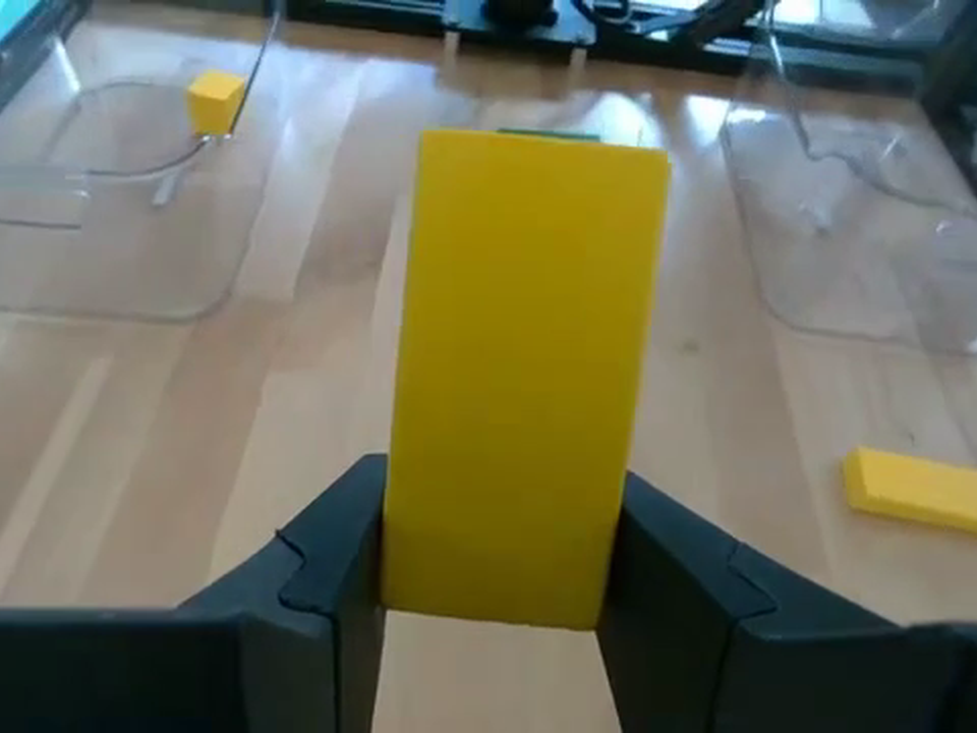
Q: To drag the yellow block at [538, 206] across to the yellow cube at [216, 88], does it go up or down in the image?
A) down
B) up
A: B) up
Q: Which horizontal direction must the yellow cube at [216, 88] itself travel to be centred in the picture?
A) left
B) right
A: B) right
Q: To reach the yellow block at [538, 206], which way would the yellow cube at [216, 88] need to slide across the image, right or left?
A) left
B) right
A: B) right
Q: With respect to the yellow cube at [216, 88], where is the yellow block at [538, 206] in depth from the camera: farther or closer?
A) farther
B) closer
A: B) closer
